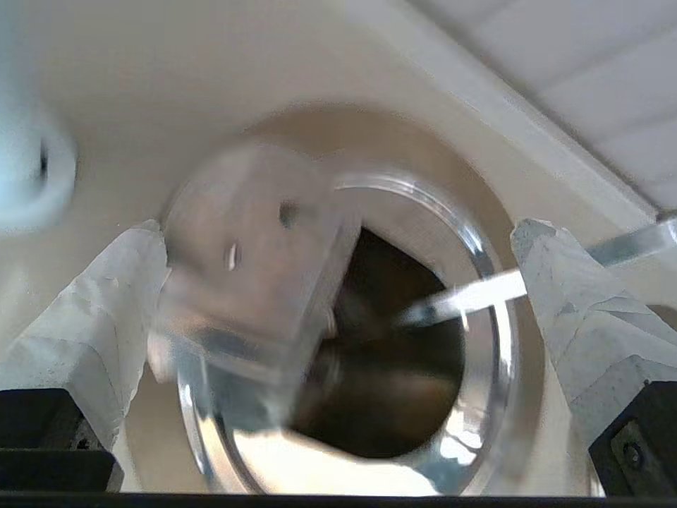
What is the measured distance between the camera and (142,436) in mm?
213

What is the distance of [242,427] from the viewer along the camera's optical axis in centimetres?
23.7

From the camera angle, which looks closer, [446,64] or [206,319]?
[206,319]

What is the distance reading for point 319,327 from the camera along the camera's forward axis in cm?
26.7

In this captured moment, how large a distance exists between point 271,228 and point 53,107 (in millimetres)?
125

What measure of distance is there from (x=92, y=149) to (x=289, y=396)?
165 millimetres

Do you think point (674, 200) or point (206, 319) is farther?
point (674, 200)

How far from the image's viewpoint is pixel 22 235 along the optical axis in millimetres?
198

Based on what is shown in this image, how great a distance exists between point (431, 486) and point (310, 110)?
251mm

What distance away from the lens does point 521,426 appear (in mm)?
349

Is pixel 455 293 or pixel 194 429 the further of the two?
pixel 455 293

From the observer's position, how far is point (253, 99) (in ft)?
0.893

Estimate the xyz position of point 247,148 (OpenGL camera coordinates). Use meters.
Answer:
(-0.053, 0.061, -0.262)

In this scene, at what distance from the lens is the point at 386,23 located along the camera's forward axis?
32.8 cm

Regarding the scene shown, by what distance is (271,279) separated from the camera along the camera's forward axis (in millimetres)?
253

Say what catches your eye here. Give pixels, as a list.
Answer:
- rod (482, 293)

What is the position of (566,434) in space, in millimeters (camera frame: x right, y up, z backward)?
(180, -143, -374)

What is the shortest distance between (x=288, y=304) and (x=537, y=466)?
0.787 feet
